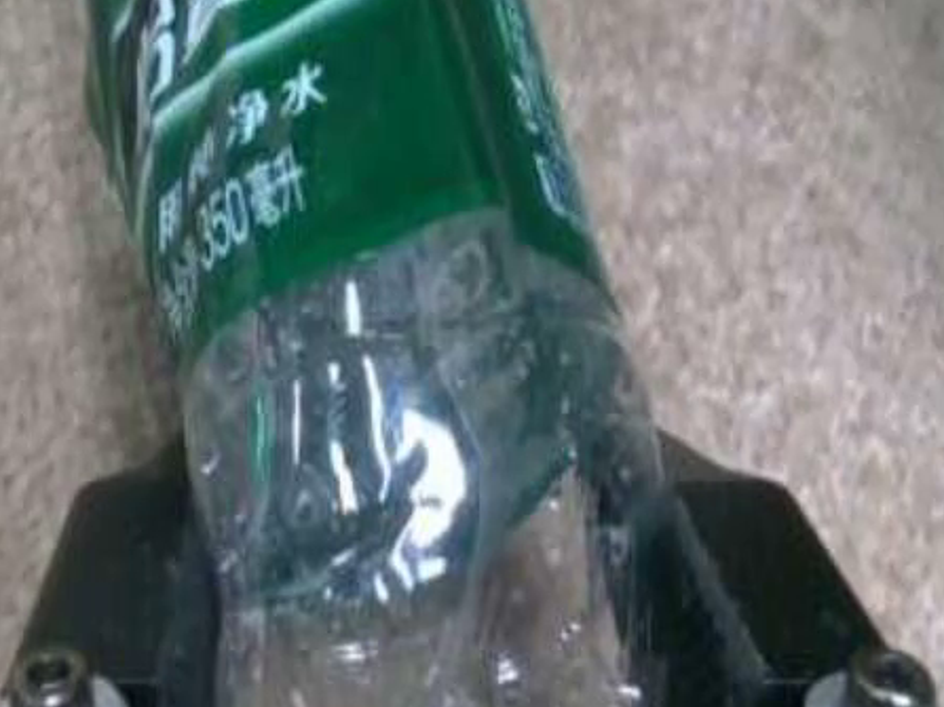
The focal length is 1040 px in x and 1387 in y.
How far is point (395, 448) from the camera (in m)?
0.098
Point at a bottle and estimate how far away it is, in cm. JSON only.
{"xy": [423, 446], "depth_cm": 9.8}
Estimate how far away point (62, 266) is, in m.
0.175
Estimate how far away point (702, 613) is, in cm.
9.5
